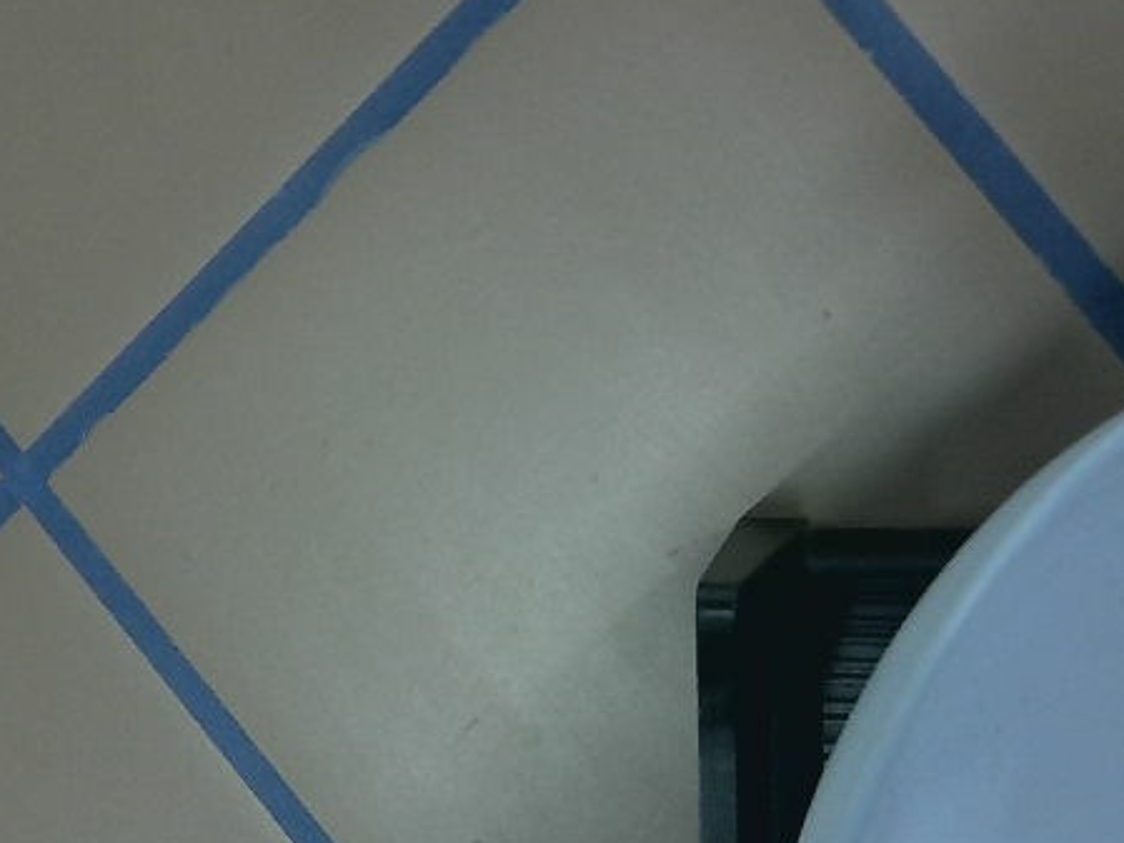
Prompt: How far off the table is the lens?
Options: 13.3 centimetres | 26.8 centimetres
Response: 26.8 centimetres

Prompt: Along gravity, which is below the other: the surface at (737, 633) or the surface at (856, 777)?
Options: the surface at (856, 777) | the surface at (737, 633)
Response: the surface at (737, 633)

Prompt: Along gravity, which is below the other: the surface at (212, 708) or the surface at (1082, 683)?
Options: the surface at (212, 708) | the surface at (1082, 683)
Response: the surface at (212, 708)

